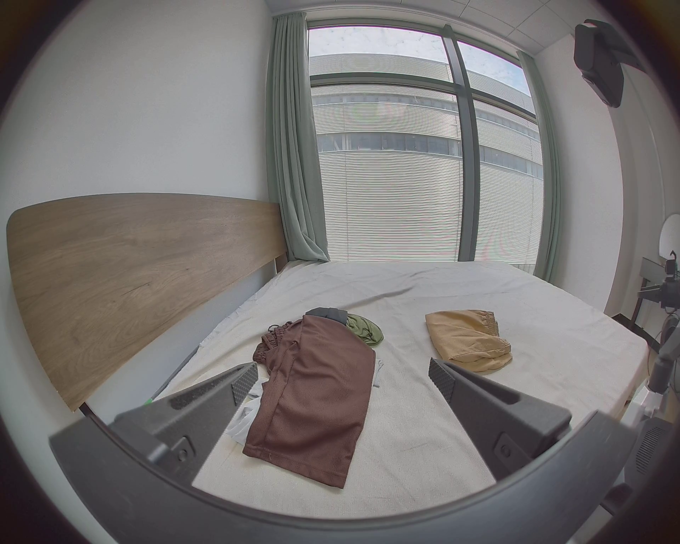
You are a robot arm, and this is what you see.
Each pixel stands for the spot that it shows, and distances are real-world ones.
Please determine how far apart pixel x=450, y=175 and pixel x=456, y=318 are. As the crow flies, pixel x=450, y=175 to pixel x=456, y=318 is 1.42 m.
how far apart pixel x=426, y=226 and pixel x=456, y=166 The actual distance between pixel x=426, y=226 and pixel x=456, y=166 is close to 0.64 m.
Does pixel x=379, y=205 sit beyond the 3.2 m mark from the camera? Write 1 for yes and 0 for no. 0
How far is pixel x=311, y=190 away from pixel x=406, y=190? The real-world distance between pixel x=311, y=190 and pixel x=406, y=190 is approximately 0.77 m.
How far back from the lens is pixel x=406, y=190? Pixel x=406, y=190 is at a depth of 1.39 m.
Guess how far pixel x=450, y=175 is from the lens. From the viewpoint of this photo, pixel x=450, y=175 is 1.35 m away.
What depth would a depth sensor at the camera report for pixel x=456, y=318? Pixel x=456, y=318 has a depth from the camera of 0.54 m.
